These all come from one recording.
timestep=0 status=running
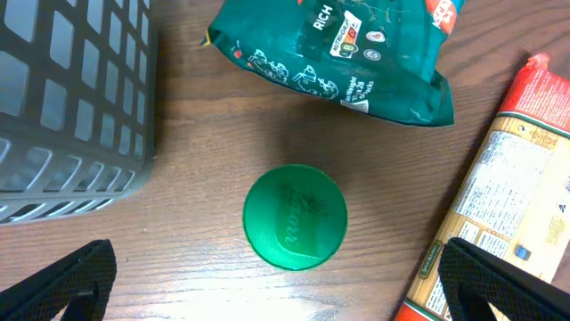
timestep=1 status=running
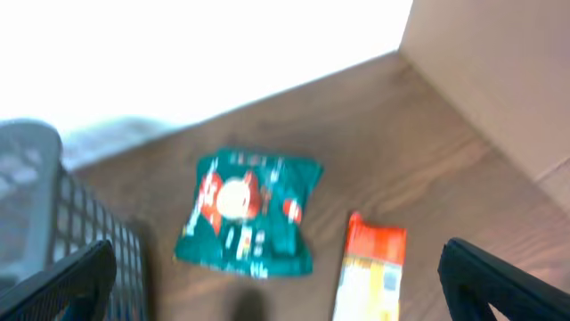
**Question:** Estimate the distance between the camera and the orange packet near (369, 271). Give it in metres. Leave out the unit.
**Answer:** 0.426

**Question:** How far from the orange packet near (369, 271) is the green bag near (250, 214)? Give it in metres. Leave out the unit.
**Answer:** 0.198

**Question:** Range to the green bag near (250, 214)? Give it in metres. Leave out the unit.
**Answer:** 0.454

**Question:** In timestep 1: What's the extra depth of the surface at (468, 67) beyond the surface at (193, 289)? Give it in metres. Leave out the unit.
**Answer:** 0.080

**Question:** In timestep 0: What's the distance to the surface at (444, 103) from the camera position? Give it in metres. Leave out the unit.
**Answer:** 0.232

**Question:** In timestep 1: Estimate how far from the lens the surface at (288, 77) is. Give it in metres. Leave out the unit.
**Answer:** 0.651

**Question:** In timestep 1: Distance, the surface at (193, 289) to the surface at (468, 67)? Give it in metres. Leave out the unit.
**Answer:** 0.634

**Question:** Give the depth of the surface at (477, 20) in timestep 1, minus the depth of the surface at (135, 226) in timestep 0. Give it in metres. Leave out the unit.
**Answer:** 0.229

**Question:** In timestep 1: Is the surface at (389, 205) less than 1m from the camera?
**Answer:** yes

